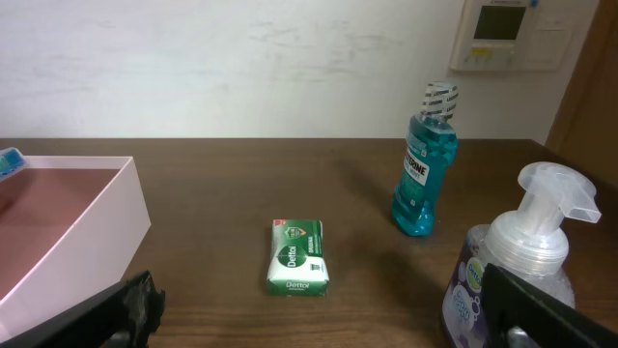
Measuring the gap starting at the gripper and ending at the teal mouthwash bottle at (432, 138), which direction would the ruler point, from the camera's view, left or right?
right
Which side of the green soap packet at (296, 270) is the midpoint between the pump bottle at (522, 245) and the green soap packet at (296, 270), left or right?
right
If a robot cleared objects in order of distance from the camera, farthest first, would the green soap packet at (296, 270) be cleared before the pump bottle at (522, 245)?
yes
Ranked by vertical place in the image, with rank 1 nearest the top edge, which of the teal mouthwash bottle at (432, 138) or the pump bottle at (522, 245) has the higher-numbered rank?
the pump bottle
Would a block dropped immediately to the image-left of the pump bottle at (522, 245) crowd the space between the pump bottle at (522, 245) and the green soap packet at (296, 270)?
yes
